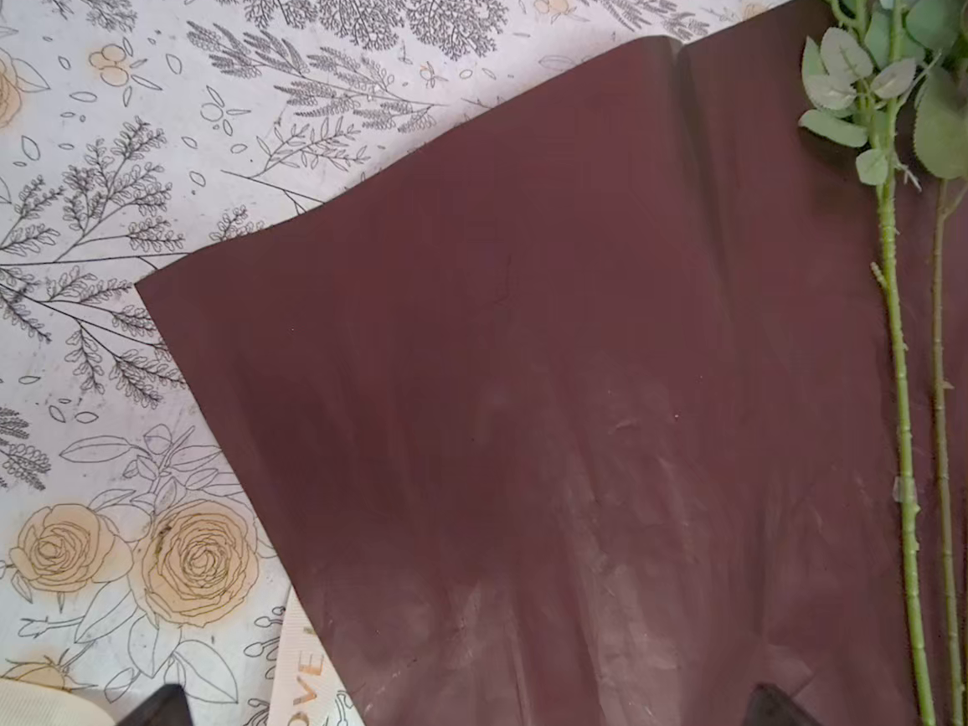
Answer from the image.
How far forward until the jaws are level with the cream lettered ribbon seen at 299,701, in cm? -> Looking down the gripper's axis, the fingertips are behind the cream lettered ribbon seen at 299,701 by 6.5cm.
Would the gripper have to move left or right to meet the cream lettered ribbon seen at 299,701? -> Compared with the jaws, the cream lettered ribbon seen at 299,701 is off to the left.
